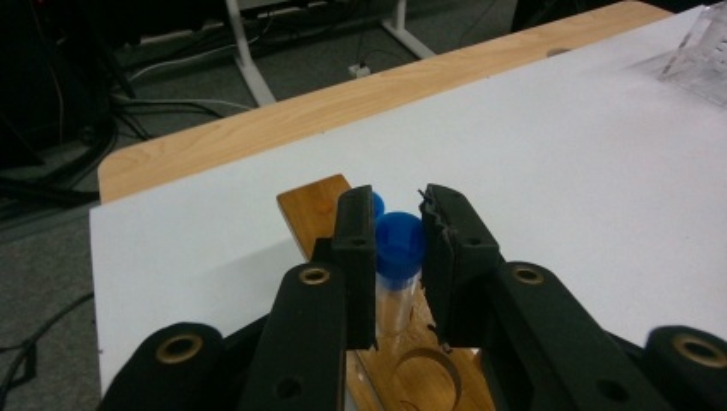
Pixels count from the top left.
Q1. Which is further off, the point at x=280, y=16 or the capped tube near x=398, y=257?
A1. point at x=280, y=16

Q2. Q: distance between the point at x=26, y=262 and the capped tube near x=398, y=257 in centimeters? Number only.
A2. 131.1

Q3. Is the point at x=453, y=262 less than 16 centimeters out from the lens? (yes/no)
A3. yes

Q4. Please identify which of the point at x=612, y=170 and the point at x=26, y=262 is nearest the camera.
A4. point at x=612, y=170

